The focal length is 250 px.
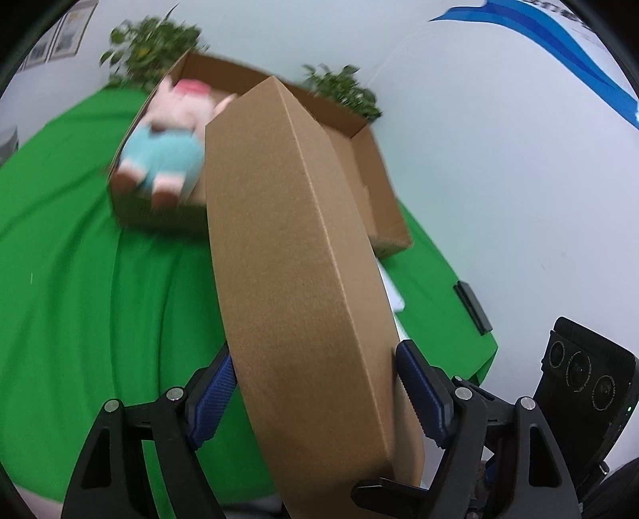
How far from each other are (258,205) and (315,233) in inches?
1.30

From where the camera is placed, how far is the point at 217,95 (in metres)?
0.376

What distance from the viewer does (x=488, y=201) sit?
645mm

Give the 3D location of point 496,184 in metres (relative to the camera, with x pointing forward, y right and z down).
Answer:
(0.616, 0.590, -0.304)

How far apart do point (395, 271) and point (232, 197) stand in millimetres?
404

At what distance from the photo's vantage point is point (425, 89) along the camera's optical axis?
862 millimetres

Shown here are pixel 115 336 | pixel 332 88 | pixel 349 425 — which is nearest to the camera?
pixel 349 425

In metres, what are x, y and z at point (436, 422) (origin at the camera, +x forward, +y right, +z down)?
(0.063, 0.038, 0.048)

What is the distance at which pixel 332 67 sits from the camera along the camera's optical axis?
0.982m

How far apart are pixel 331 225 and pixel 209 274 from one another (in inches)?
7.76

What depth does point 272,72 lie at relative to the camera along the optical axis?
0.950 m

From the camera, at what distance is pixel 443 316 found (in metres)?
0.464

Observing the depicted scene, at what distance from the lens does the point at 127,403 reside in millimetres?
130

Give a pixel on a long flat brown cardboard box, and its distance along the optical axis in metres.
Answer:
[296, 255], 0.097 metres

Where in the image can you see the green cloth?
(80,279)

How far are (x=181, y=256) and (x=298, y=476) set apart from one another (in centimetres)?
24.4

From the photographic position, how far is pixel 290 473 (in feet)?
0.286

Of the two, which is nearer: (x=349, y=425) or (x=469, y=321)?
(x=349, y=425)

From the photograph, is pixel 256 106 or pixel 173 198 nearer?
pixel 256 106
